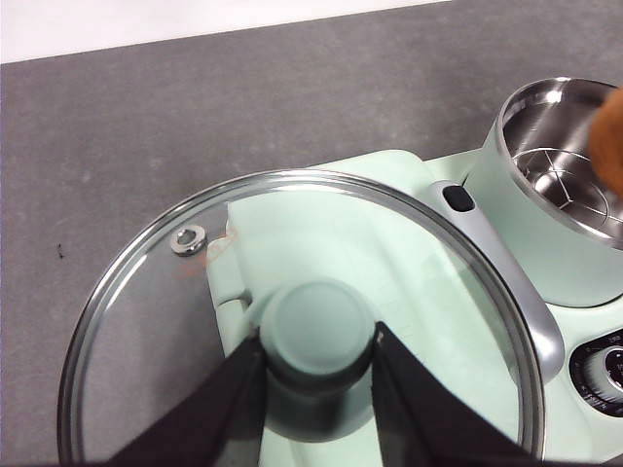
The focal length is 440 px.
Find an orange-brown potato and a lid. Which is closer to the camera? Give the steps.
Orange-brown potato: at (606, 126), depth ≈ 28.7 cm
Lid: at (304, 257), depth ≈ 17.6 cm
Comparison: 17.6 < 28.7
Closer to the camera: lid
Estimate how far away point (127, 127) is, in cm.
47.2
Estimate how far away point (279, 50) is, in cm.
56.4
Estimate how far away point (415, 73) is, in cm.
55.6
